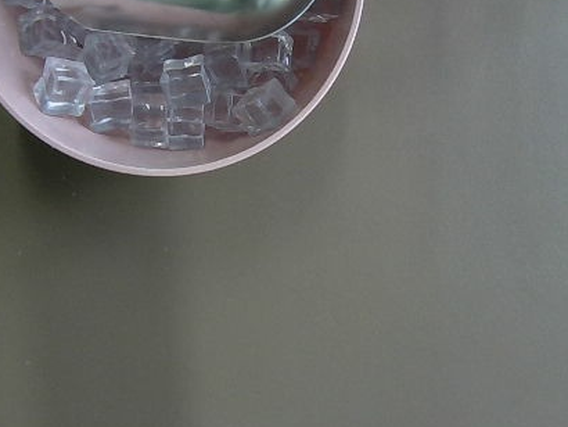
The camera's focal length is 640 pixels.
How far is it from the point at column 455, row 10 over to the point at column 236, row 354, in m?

0.264 m or so.

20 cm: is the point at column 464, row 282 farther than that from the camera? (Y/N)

Y

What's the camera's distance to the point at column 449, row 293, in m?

Somewhere near 0.419 m.

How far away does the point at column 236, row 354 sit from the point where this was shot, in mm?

Around 416 mm.

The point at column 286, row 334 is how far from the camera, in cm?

The point at column 286, row 334 sits about 41.7 cm away.

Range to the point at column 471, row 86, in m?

The depth is 0.413 m.

